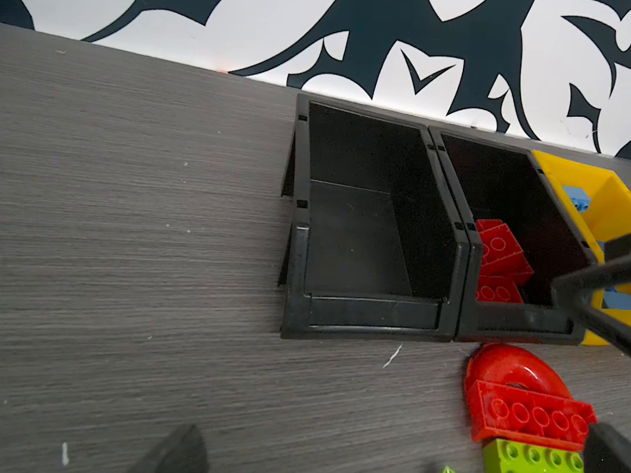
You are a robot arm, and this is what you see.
Tell me by how much point column 248, row 111 is farther from the camera than point column 121, row 323. Answer in mm. A rough figure will do. Just the number.
Answer:
174
Estimate depth: point column 245, row 259. Answer in mm. A rough figure will do. Just the number.
Answer:
315
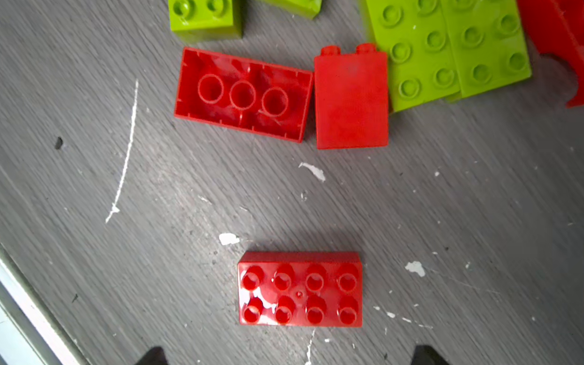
Estimate depth: point column 207, row 282. Answer in mm. A rough figure will do. Just the number.
Answer:
183
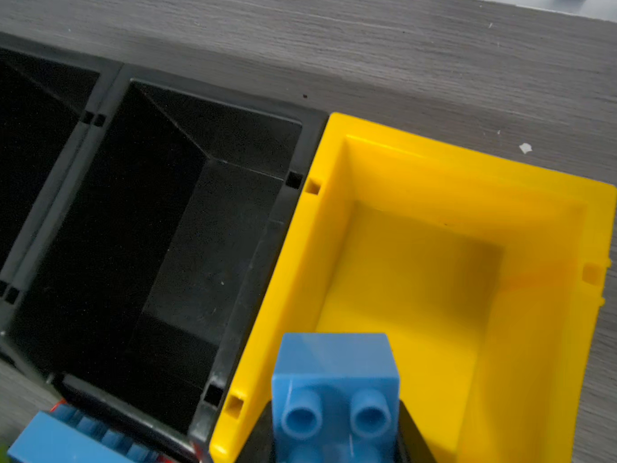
Estimate depth: point column 276, row 299. Answer in mm. A rough figure will do. Just the number.
Answer:
123
